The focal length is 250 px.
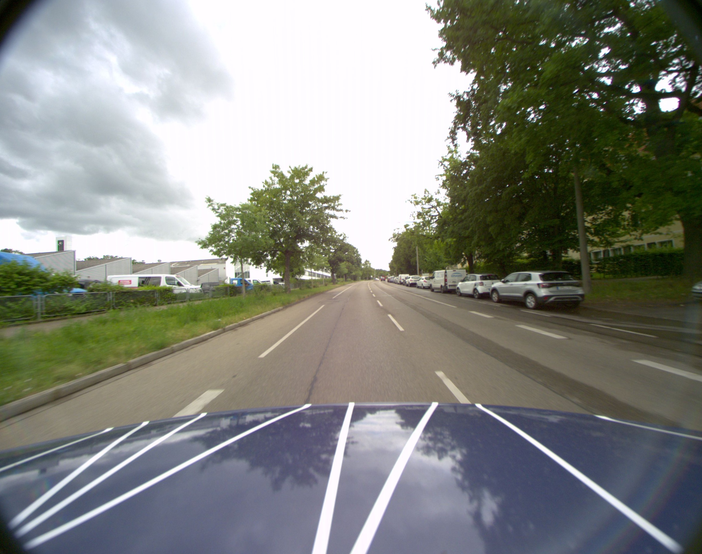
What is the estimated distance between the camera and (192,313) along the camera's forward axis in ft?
26.5

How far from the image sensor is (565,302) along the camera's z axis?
9142 mm

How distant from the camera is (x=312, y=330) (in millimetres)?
8028

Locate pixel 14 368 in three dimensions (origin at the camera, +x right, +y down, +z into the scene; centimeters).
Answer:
(-595, 156, 434)

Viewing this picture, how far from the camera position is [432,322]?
9098 millimetres

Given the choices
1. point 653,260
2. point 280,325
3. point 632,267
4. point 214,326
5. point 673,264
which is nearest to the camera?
point 214,326

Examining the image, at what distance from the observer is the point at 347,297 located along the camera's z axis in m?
19.9

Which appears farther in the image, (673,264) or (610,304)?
(673,264)

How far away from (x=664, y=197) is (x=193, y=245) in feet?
65.2

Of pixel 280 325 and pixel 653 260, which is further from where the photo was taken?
pixel 653 260

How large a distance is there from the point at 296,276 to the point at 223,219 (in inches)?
1401

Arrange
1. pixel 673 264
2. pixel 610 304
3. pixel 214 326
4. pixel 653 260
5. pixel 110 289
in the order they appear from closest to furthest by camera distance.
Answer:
pixel 214 326 < pixel 610 304 < pixel 110 289 < pixel 673 264 < pixel 653 260

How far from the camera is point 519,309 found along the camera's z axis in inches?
437

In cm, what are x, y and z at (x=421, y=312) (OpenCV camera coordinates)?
(326, 153, 1168)

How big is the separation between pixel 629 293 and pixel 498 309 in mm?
6059

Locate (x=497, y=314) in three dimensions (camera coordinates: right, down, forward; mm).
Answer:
(6028, 1449, 10276)

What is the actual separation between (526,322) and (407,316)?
4.15 m

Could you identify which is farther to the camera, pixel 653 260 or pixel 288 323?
pixel 653 260

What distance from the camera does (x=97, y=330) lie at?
22.8ft

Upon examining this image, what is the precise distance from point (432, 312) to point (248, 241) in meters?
9.59

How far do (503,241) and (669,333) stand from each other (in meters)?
11.1

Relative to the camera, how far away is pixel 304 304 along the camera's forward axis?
52.3 ft

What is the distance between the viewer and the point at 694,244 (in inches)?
416
